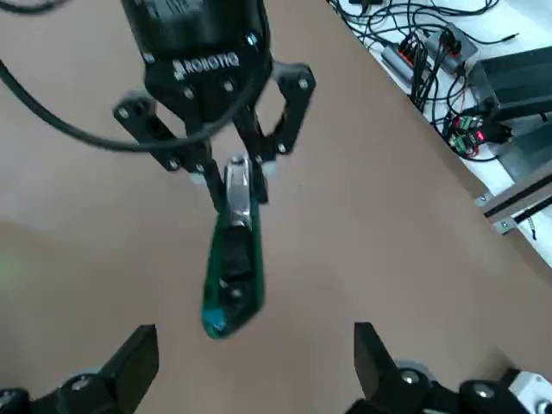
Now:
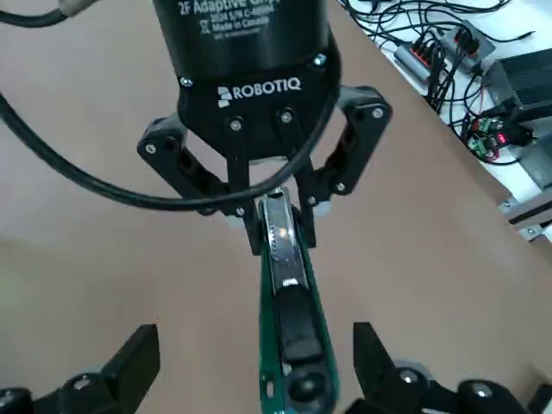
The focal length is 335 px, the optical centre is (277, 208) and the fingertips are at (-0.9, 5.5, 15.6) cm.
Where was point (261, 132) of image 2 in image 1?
[211, 100]
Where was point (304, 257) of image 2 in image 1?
[252, 208]
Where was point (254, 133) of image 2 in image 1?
[205, 100]
